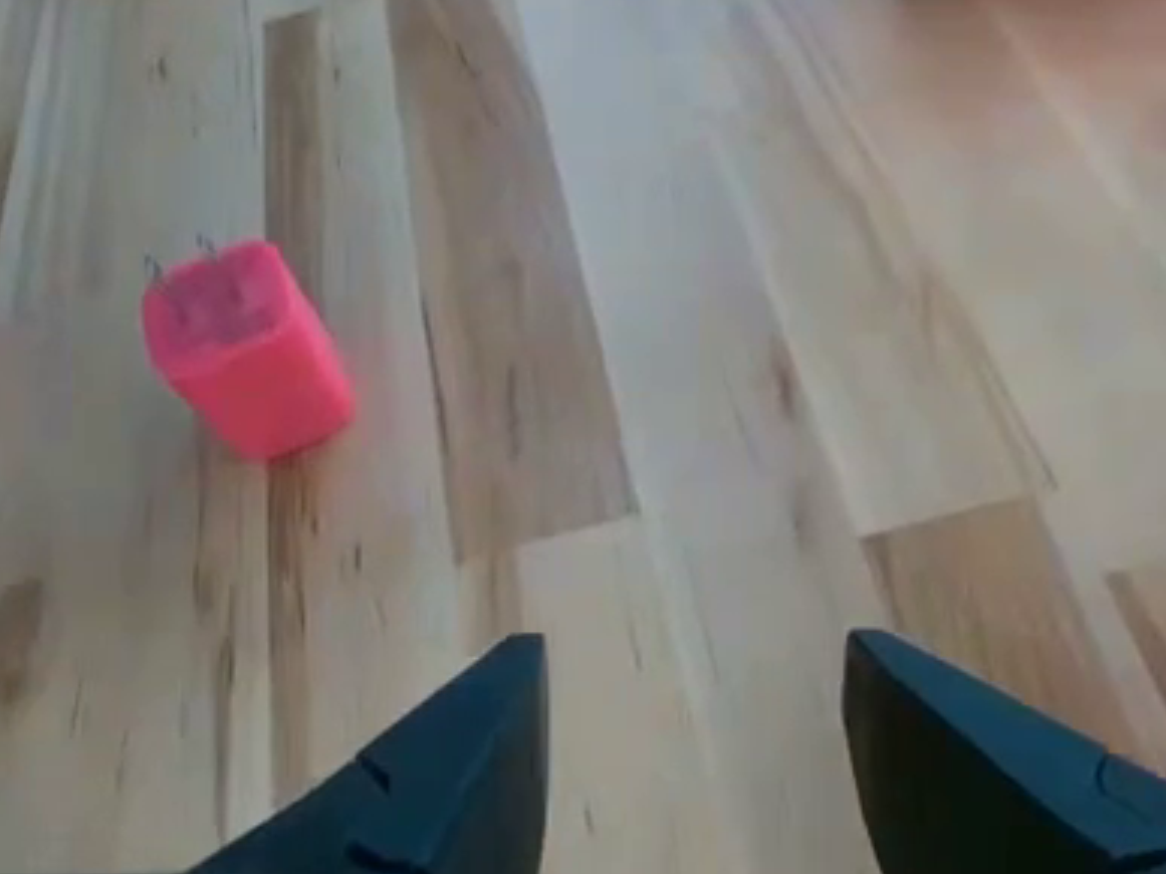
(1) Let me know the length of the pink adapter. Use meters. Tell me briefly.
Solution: close to 0.049 m
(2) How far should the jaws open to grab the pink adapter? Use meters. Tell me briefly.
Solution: Around 0.035 m, I'd say.
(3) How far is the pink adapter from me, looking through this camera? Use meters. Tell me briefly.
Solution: It's roughly 0.214 m from the lens.
